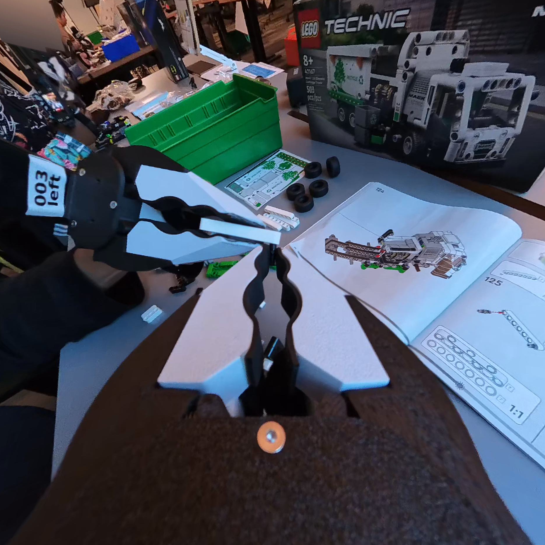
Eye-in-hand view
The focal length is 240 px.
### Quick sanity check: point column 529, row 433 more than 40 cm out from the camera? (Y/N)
N

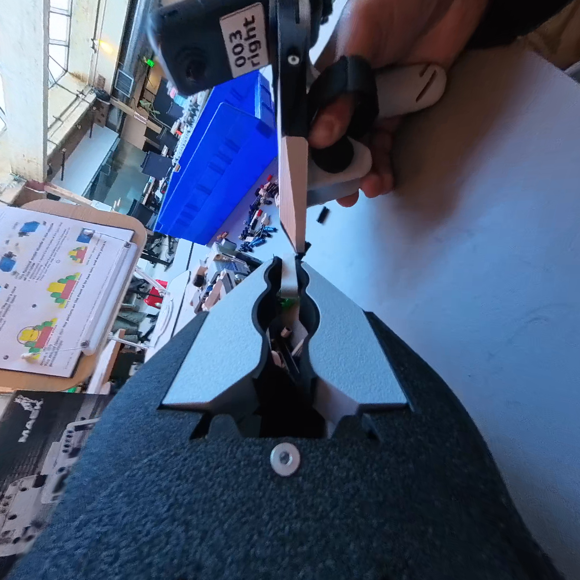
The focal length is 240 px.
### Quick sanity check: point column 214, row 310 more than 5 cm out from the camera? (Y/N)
Y

